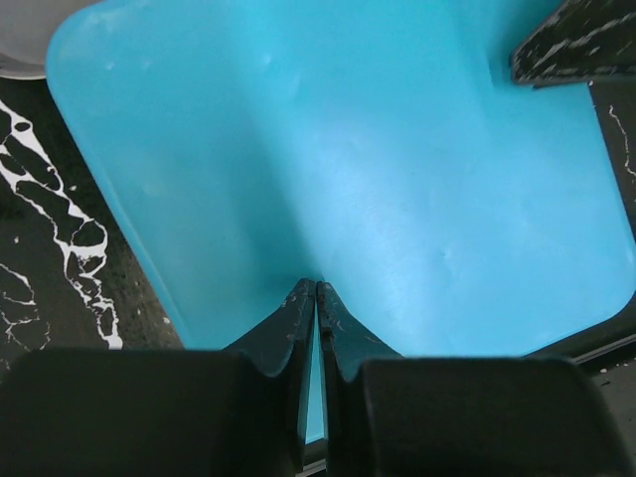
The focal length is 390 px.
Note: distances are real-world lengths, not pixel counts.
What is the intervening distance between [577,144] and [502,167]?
0.105 ft

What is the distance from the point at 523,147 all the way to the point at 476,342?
0.259 feet

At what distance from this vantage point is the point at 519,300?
0.15 m

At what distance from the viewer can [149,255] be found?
141 mm

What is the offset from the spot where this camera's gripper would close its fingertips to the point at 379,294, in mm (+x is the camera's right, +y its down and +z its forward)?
(25, 1, 1)

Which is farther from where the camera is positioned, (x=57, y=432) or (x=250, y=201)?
(x=250, y=201)

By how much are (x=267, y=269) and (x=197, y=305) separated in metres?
0.03

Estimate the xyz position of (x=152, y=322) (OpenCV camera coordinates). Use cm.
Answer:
(-9.0, 4.3, 20.8)

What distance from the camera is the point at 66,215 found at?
7.80 inches

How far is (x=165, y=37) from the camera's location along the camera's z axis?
13.0cm

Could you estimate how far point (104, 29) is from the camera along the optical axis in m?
0.12

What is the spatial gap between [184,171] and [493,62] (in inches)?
4.80

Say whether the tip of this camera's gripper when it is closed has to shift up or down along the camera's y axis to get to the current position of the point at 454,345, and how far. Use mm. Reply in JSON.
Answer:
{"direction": "down", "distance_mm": 22}

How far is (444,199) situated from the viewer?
0.487 ft

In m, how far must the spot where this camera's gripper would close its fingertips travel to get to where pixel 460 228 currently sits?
0.06

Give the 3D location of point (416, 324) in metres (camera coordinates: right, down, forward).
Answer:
(0.039, 0.033, 0.153)

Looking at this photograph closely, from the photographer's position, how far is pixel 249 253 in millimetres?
146

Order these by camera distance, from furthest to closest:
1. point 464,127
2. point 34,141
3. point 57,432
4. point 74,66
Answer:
point 34,141 → point 464,127 → point 74,66 → point 57,432

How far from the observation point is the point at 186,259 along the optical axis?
0.14m

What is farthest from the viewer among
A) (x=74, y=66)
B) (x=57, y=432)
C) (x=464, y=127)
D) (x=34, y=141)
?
(x=34, y=141)

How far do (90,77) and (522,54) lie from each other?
0.15 m

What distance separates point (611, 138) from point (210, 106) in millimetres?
232

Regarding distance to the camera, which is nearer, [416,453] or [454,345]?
[416,453]

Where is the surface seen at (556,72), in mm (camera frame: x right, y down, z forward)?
(79, -57, 128)

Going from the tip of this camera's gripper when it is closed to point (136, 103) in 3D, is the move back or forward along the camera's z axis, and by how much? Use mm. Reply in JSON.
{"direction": "back", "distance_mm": 18}

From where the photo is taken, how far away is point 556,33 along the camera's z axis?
0.405ft

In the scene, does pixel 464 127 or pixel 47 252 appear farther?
pixel 47 252
